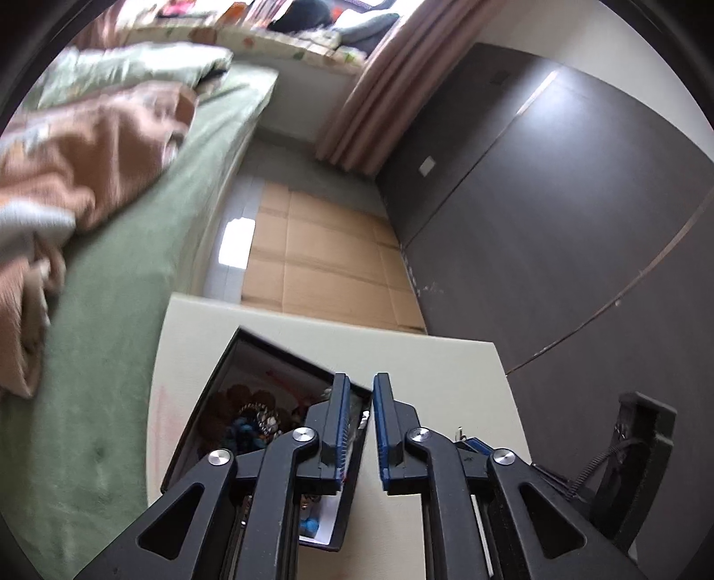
**Depth-wise, the spot at (546,224) or the box at (210,388): which comes first? Tell me briefly.**
Looks like the box at (210,388).

**Seen from the camera, which is farther off, the spot at (269,356) or the spot at (401,267)? Tell me briefly.**
The spot at (401,267).

**Tell me the distance from the viewpoint to the spot at (565,152). Roughly is fine. Answer in a sentence.**
The camera is 558 mm from the spot at (565,152).

**Is the camera closer to the spot at (574,257) than to the spot at (236,451)? True or false?**
false

**Less than 500 mm from the camera: is that where the spot at (388,229) is? True or false?**
false

**Could you work out the distance between the box at (210,388) and the spot at (269,356)? Roughly is fine. Tell me briefly.**
Roughly 47 mm in a straight line.

